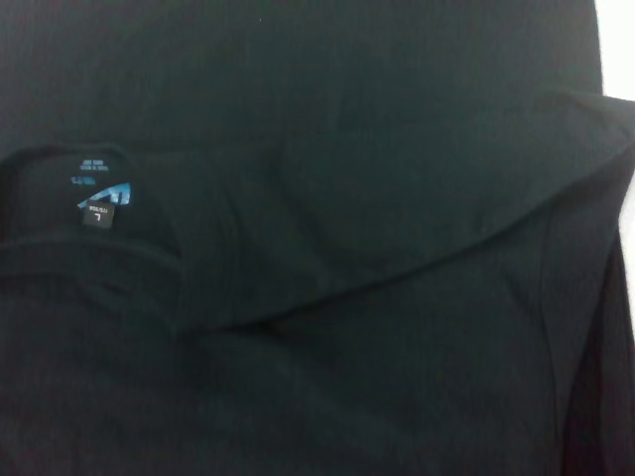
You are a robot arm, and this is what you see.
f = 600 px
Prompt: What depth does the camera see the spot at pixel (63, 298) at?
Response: 31.6 cm

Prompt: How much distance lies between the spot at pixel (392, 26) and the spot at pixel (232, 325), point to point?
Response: 17.4 cm

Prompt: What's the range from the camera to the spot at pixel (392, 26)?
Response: 31.5 cm

